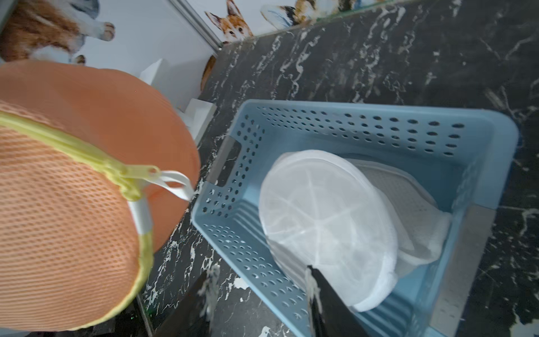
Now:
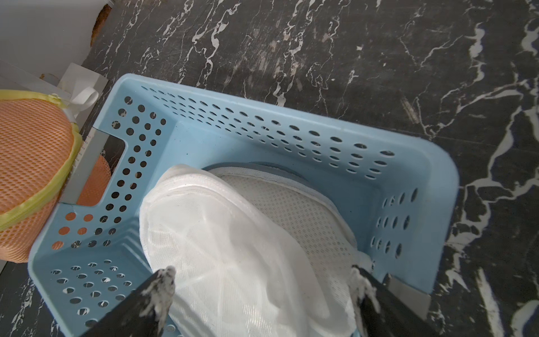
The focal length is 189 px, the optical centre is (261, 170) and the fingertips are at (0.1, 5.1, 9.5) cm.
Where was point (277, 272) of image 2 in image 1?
[373, 215]
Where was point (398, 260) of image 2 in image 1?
[470, 197]
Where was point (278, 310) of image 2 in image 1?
[373, 243]
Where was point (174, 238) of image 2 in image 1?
[282, 204]
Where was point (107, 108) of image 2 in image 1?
[235, 122]
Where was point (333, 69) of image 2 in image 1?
[409, 74]
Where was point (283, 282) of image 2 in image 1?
[379, 221]
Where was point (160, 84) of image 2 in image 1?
[272, 102]
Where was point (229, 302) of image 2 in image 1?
[325, 248]
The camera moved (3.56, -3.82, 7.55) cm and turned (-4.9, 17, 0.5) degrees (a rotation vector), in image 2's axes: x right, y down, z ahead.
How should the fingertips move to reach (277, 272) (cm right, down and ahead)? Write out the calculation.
Match in image 1: (373, 215)
Lens distortion: small
With the camera's turn undone = (373, 215) rotated by (4.9, -17, -0.5) degrees = (306, 193)
Disparity in y = 193 − 272 = -79 px
Pixels from centre = 193 − 170 = 23 px
Depth = (focal length × move down − pixels from centre × move ahead) / disparity = (189 × (-3.82) − 23 × 7.55) / (-79) = (-721.98 − 173.65) / (-79) = -895.63 / (-79) = 11.3 cm
Right of the camera ≈ 0.9 cm
Down from the camera ≈ 5.7 cm
From the fingertips = (right, down, depth) − fingertips = (0.9, 5.7, 11.3) − (0.1, 5.1, 9.5) = (0.8, 0.6, 1.8) cm
If I closed now, would that point be between the fingertips? maybe
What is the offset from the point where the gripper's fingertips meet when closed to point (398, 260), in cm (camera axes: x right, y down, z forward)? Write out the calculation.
Match in image 1: (470, 197)
Lens distortion: small
With the camera's turn undone = (470, 197) rotated by (4.9, -17, -0.5) degrees = (373, 175)
Disparity in y = 175 − 260 = -85 px
Pixels from centre = 175 − 170 = 5 px
Depth = (focal length × move down − pixels from centre × move ahead) / disparity = (189 × (-3.82) − 5 × 7.55) / (-85) = (-721.98 − 37.75) / (-85) = -759.73 / (-85) = 8.9 cm
Right of the camera ≈ 6.5 cm
Down from the camera ≈ 4.0 cm
From the fingertips = (right, down, depth) − fingertips = (6.5, 4.0, 8.9) − (0.1, 5.1, 9.5) = (6.4, -1.1, -0.6) cm
If I closed now, would that point be between the fingertips? no
